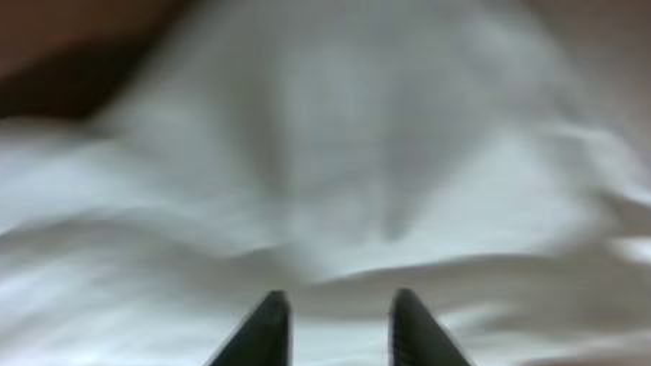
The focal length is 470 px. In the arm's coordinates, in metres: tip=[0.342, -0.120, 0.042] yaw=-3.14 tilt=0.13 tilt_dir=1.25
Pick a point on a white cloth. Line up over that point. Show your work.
White cloth: at (350, 151)
Going straight down, the gripper lands at: (350, 176)
Offset right in the picture ≈ 0.000 m
Offset up in the picture ≈ 0.009 m
Picture right, in the arm's axes = (cos(yaw), sin(yaw)) = (cos(-3.14), sin(-3.14)) = (-1.000, -0.002)
Picture up, in the arm's axes = (-sin(yaw), cos(yaw)) = (0.002, -1.000)
Move = offset right * picture right + offset up * picture up = 0.000 * (-1.000, -0.002) + 0.009 * (0.002, -1.000) = (0.000, -0.009) m
Goal = tip + move = (0.342, -0.120) + (0.000, -0.009) = (0.342, -0.129) m
Distance to move = sqrt(0.000^2 + (-0.009)^2) = 0.009 m
Lined up before the move (within 0.02 m)? 0.009 < 0.02, so yes
